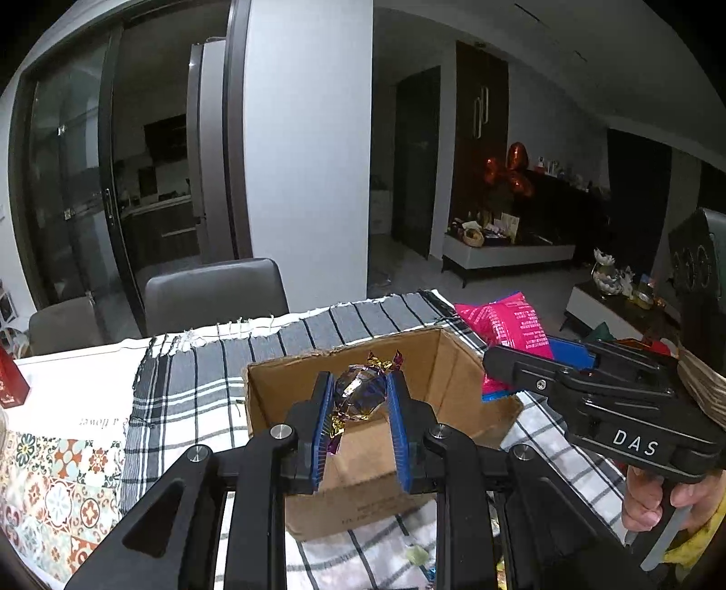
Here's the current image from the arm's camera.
how far away is the foil-wrapped candy at (358, 393) from the camera in this shot
Give it in cm.
=> 11.6 cm
How far is the surface at (162, 315) from me, looking through this camera? Give it in cm.
=> 55.2 cm
checking depth order, the surface at (413, 459) or the open cardboard box at (290, 386) nearer the camera?
=> the surface at (413, 459)
If you measured from the camera, would the surface at (527, 453) or the surface at (408, 237) be closer?
=> the surface at (527, 453)
